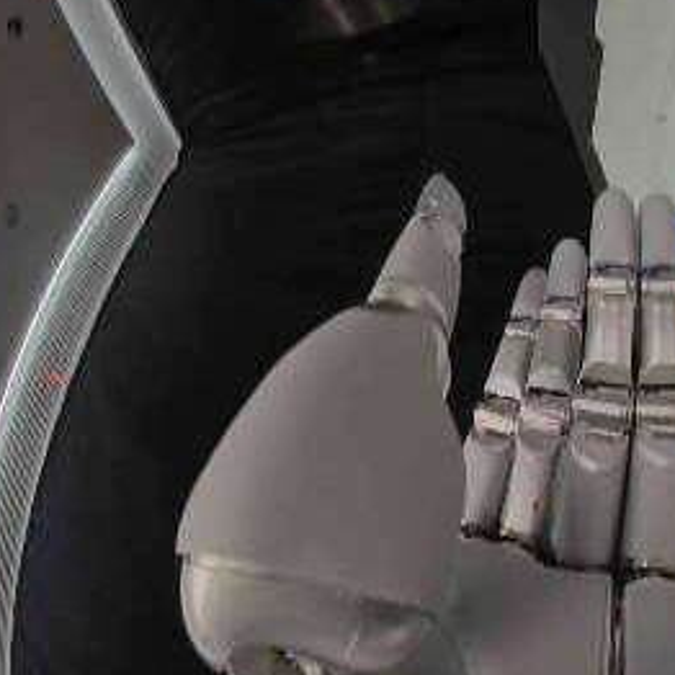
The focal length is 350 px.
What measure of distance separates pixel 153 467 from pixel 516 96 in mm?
1475

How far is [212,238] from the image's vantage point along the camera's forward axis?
52.13 inches

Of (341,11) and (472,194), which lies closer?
(472,194)

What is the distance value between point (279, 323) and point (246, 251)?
1.051ft

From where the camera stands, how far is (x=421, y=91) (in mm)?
1103

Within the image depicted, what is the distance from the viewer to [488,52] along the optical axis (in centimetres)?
95.5

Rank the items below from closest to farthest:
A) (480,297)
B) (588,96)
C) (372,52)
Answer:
1. (588,96)
2. (480,297)
3. (372,52)

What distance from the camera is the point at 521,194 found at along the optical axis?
30.53 inches

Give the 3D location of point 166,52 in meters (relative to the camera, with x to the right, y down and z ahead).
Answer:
(-0.904, -1.093, 1.466)

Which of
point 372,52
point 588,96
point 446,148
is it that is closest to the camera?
point 588,96

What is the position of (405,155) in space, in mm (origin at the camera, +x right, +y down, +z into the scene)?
(193, -444, 1004)

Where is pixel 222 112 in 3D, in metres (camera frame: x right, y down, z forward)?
(-0.611, -0.887, 1.627)

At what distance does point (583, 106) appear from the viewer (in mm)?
302

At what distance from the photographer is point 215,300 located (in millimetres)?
1168

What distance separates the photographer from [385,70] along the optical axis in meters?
1.174

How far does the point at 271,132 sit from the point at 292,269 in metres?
0.687

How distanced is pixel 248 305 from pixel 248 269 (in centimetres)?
11.9

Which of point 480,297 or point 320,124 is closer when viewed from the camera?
point 480,297

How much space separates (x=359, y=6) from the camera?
1031 mm

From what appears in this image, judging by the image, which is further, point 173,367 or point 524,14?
point 173,367

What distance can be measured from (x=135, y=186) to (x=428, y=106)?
1505mm

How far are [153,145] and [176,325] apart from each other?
1.033 meters

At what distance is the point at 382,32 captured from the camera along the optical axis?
1.070 meters
